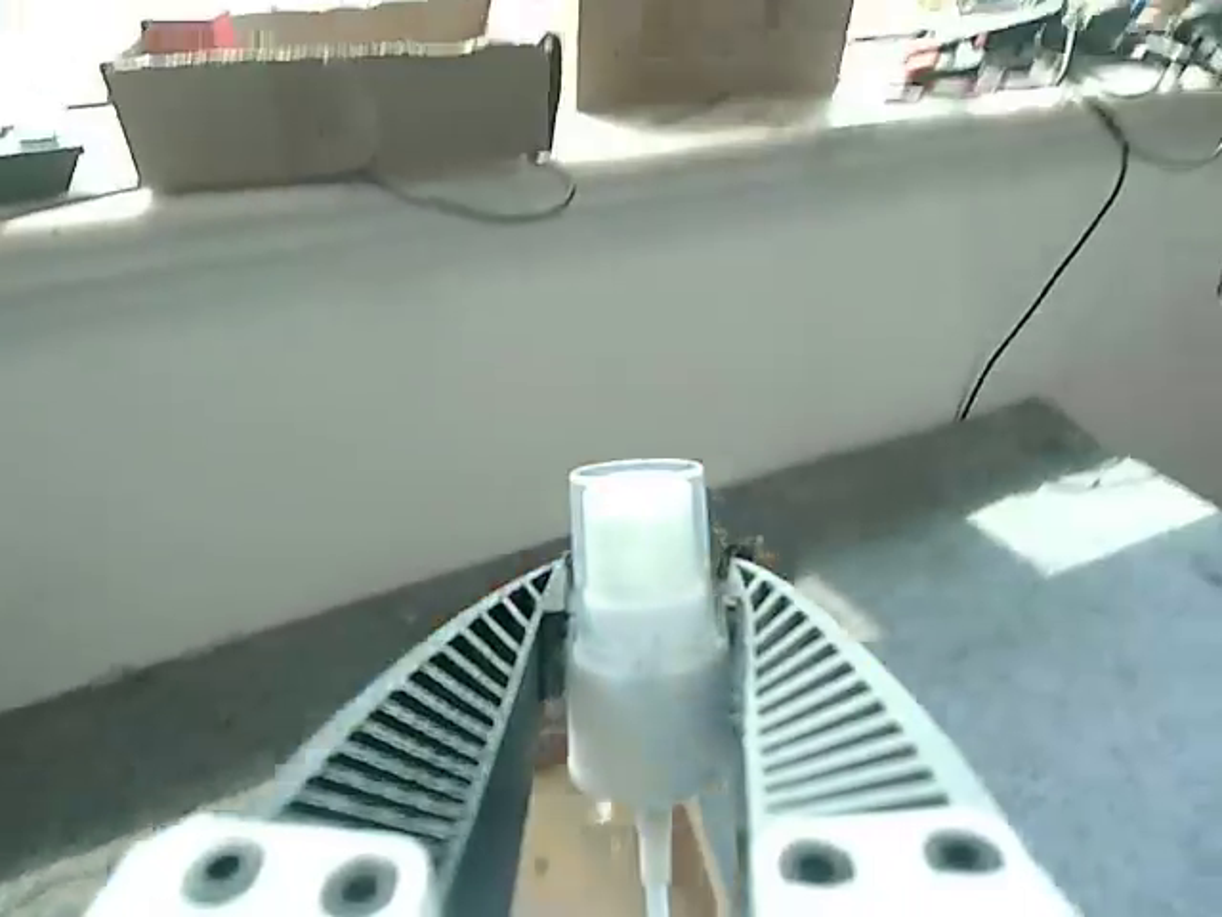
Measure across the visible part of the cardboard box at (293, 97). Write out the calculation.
Real size: about 18.8 cm
Edges: (118, 111), (556, 77)
Apparent size = sqrt((556 - 118)^2 + (111 - 77)^2) = 439 px
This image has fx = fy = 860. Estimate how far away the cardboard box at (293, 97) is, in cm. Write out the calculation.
Distance from the camera = focal length * real size / apparent size = 860 * 18.8 / 439 = 36.8 cm
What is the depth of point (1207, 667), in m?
0.522
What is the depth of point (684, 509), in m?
0.126
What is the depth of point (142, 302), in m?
0.418
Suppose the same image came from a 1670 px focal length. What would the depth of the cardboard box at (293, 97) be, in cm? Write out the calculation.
Distance from the camera = focal length * real size / apparent size = 1670 * 18.8 / 439 = 71.5 cm
